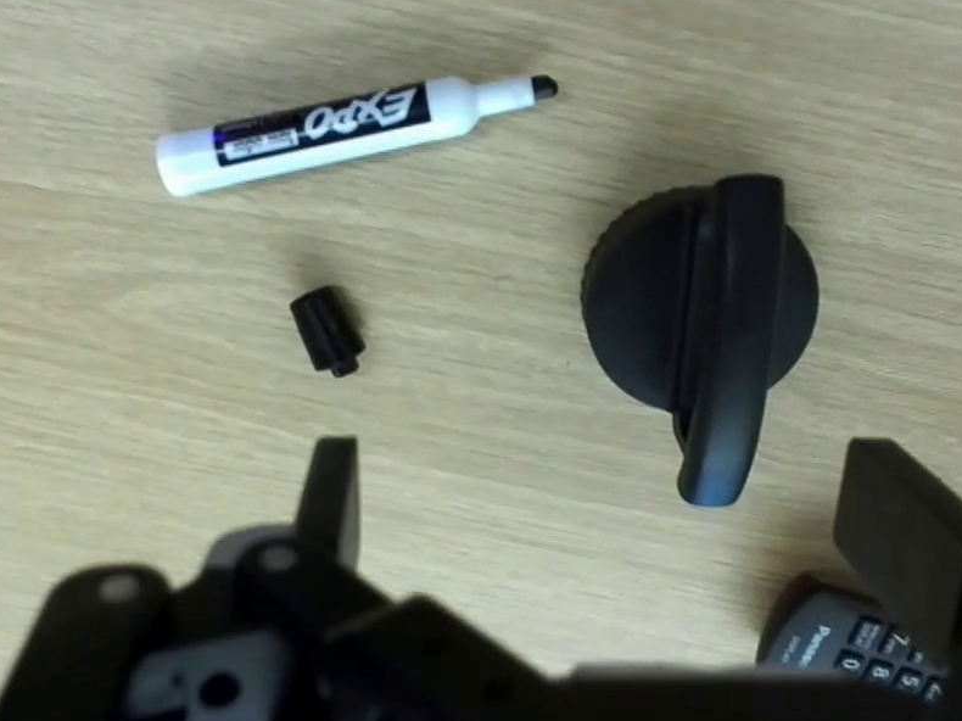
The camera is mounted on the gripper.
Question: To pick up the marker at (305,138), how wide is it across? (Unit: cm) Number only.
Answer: 1.6

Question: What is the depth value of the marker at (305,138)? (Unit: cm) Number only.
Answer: 25.5

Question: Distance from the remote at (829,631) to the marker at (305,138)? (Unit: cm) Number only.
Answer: 23.1

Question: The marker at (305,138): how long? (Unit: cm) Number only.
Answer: 11.7

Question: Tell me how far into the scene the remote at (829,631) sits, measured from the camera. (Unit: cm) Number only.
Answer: 29.7

